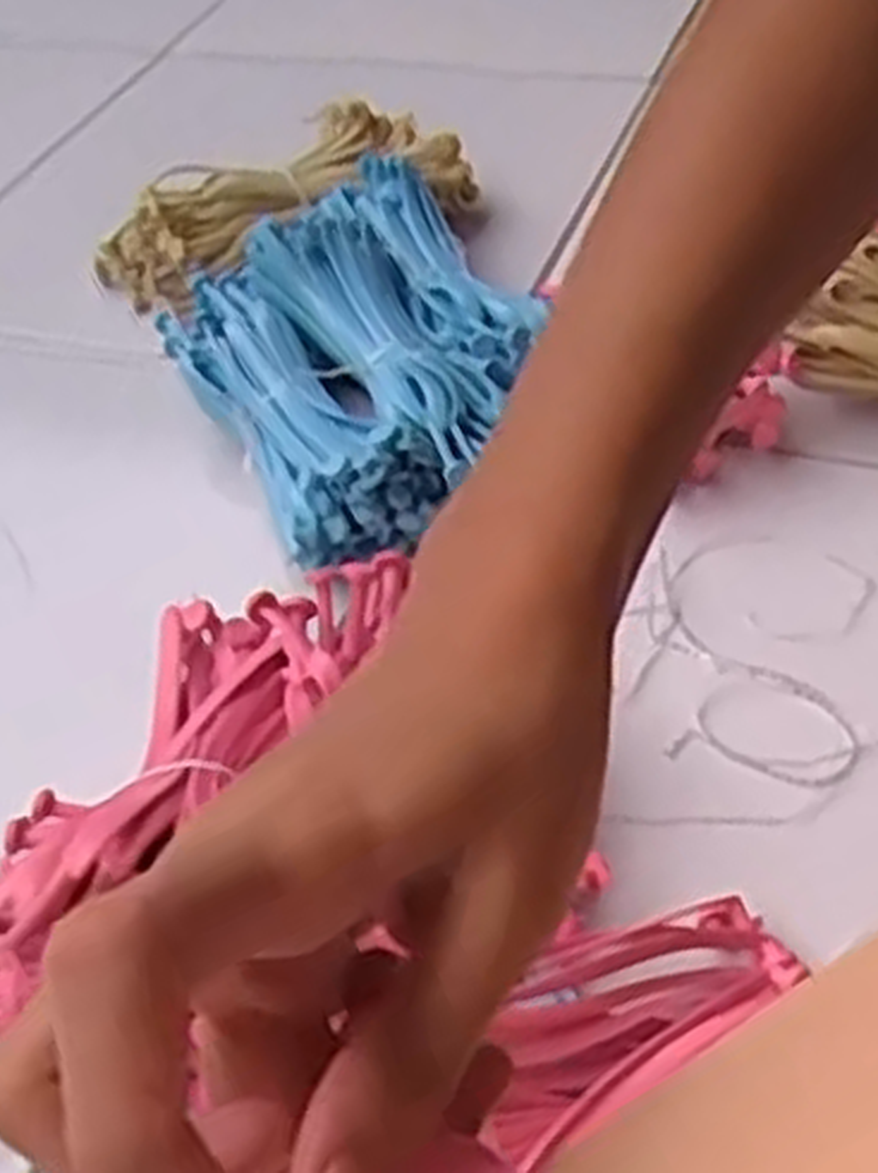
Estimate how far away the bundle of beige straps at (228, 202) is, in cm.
88.4
